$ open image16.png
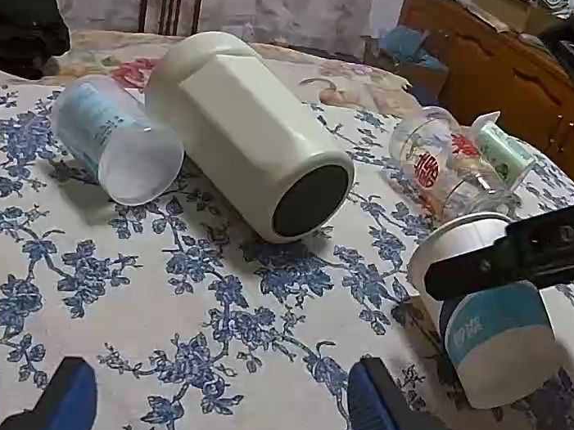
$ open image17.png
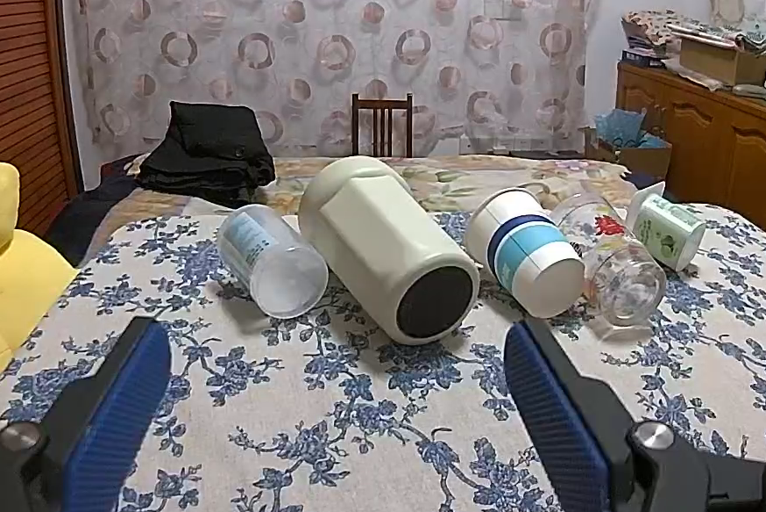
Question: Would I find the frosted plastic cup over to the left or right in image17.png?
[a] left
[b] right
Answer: b

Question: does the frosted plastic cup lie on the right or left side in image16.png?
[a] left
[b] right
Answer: a

